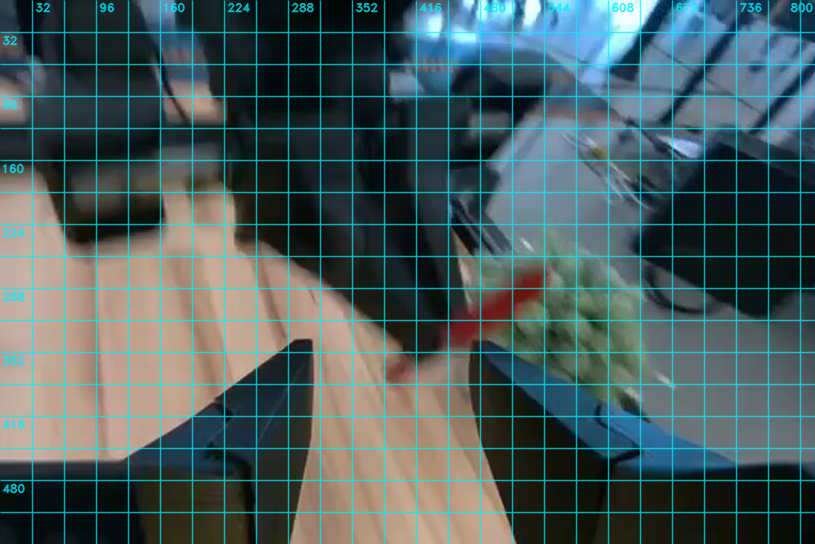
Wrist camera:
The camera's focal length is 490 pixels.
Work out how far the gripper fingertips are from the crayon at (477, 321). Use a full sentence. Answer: Measured from the fingertips, the crayon at (477, 321) is 3.0 cm away.
